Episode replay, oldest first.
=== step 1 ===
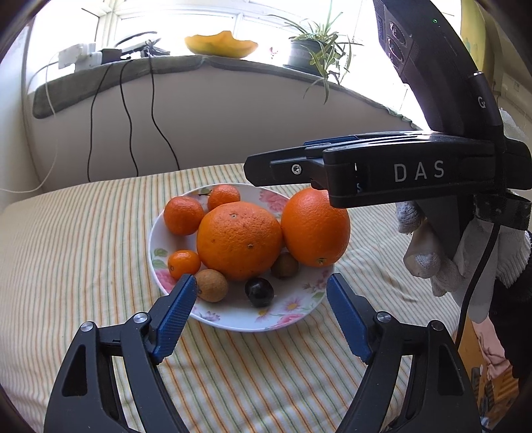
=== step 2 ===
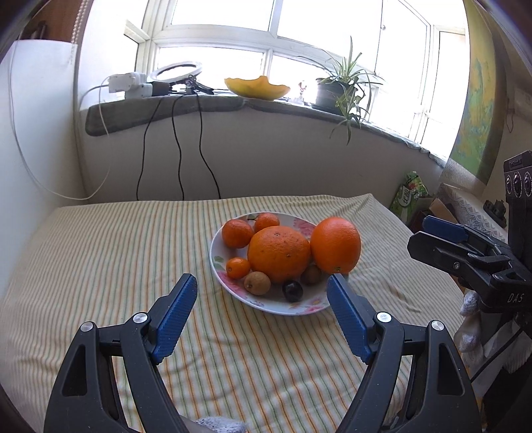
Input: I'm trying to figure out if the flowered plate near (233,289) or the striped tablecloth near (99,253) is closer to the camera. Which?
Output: The flowered plate.
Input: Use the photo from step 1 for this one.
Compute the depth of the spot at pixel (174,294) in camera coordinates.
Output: 88mm.
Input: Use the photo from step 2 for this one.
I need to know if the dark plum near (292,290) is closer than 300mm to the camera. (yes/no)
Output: Yes.
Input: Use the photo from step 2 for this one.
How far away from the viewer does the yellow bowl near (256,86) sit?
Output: 421mm.
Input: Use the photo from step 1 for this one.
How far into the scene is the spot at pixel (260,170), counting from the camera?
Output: 110mm.
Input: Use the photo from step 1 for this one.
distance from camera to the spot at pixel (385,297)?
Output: 195mm.
